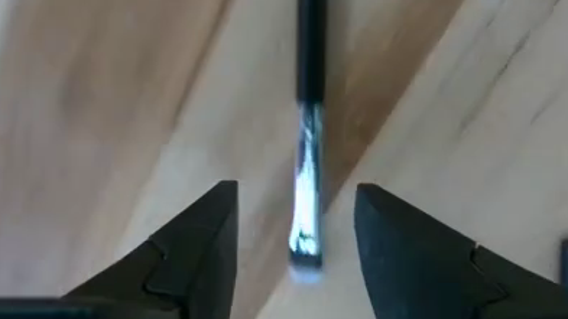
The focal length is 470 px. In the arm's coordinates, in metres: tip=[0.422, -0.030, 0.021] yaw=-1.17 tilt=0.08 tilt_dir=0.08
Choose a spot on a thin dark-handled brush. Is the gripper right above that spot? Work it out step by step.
Thin dark-handled brush: at (310, 26)
Where the gripper would land: (296, 199)
Error right in the picture ≈ 0.002 m
Error up in the picture ≈ 0.043 m
Picture right, in the arm's axes = (cos(yaw), sin(yaw)) = (cos(-1.17), sin(-1.17)) = (0.390, -0.921)
Picture up, in the arm's axes = (-sin(yaw), cos(yaw)) = (0.921, 0.390)
Move = error right * picture right + error up * picture up = 0.002 * (0.390, -0.921) + 0.043 * (0.921, 0.390) = (0.040, 0.015) m
Target = tip + move = (0.422, -0.030) + (0.040, 0.015) = (0.462, -0.015) m
Distance to move = sqrt(0.040^2 + 0.015^2) = 0.043 m
Lined up (within 0.02 m)? 0.043 >= 0.02, so no
